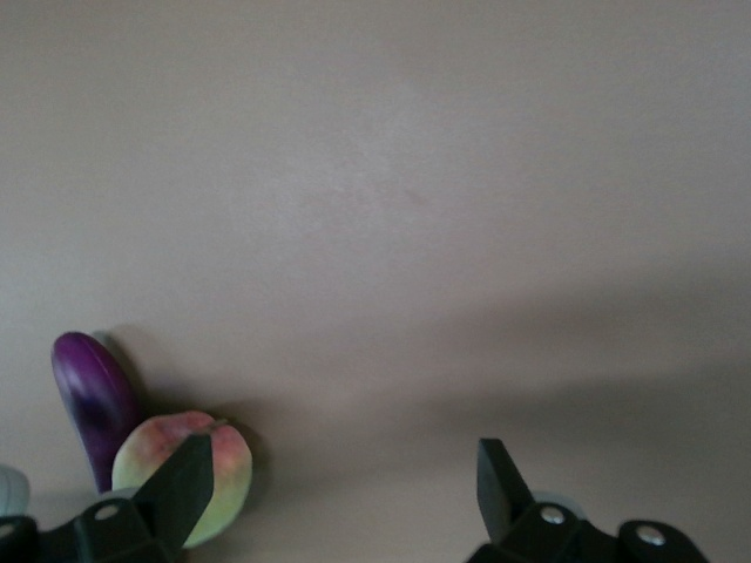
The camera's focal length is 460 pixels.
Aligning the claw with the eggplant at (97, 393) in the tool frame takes 17.8 cm left and 3.1 cm down.
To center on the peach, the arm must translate left.
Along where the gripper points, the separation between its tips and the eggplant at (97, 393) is 14.1 cm.
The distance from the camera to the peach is 26.9 cm.
